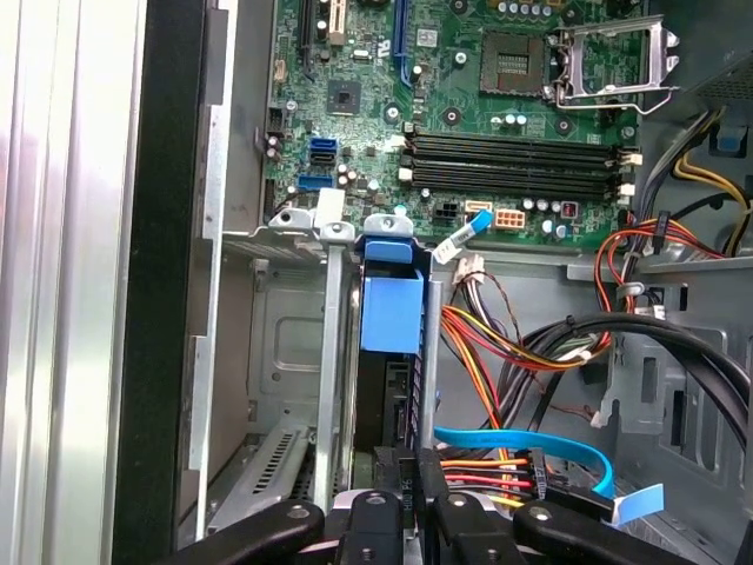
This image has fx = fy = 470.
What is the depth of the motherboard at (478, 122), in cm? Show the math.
Real size ≈ 24.6 cm
Edge pixels: (267, 120), (637, 124)
Apparent size = √((637 − 267)² + (124 − 120)²) = 370 px
Distance = focal length × real size / apparent size = 470 × 24.6 / 370 = 31.2 cm
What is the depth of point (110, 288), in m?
0.318
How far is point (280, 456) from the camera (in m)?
0.259
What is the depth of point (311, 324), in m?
0.320
